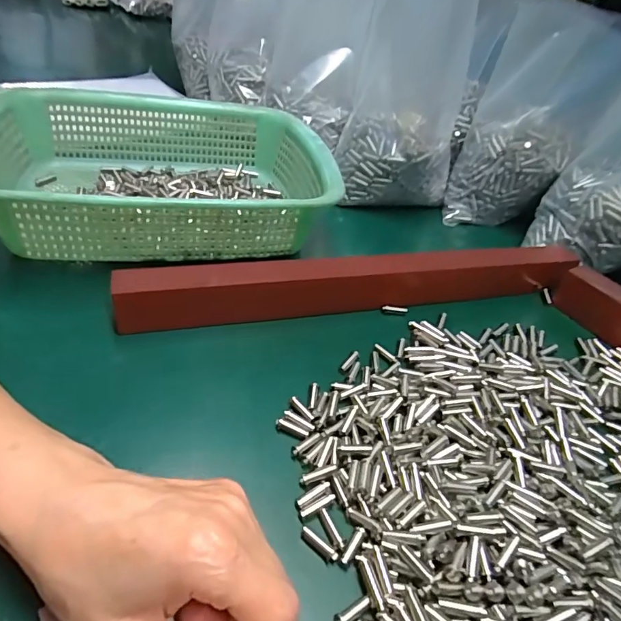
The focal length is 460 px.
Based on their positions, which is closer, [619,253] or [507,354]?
[507,354]

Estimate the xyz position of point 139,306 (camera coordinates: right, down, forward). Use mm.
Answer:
(-116, -3, 311)

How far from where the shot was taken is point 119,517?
172 mm

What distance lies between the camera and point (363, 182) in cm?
50.1

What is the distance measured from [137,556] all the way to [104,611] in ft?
0.069

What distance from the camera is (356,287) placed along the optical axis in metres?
0.359

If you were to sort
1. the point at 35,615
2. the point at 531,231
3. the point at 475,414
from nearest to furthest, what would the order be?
the point at 35,615, the point at 475,414, the point at 531,231

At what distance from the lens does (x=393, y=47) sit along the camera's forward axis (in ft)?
1.589

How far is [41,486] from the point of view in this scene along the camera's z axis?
18.4cm

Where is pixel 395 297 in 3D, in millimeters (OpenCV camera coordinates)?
(71, -11, 380)

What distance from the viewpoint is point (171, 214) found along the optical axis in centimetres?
34.4

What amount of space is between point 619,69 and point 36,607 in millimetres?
569

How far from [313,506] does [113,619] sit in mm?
106

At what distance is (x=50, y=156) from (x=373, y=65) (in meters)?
0.357

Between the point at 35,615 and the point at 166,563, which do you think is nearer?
the point at 166,563

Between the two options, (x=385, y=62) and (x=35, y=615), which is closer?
(x=35, y=615)

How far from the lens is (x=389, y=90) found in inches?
20.22

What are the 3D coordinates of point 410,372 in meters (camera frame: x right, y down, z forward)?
(0.070, 0.043, 0.319)

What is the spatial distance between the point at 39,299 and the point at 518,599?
35.4 centimetres

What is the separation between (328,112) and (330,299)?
0.287 meters

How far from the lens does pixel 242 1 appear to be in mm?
617

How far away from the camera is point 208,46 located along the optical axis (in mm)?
673

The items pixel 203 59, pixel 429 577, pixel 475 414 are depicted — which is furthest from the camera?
pixel 203 59
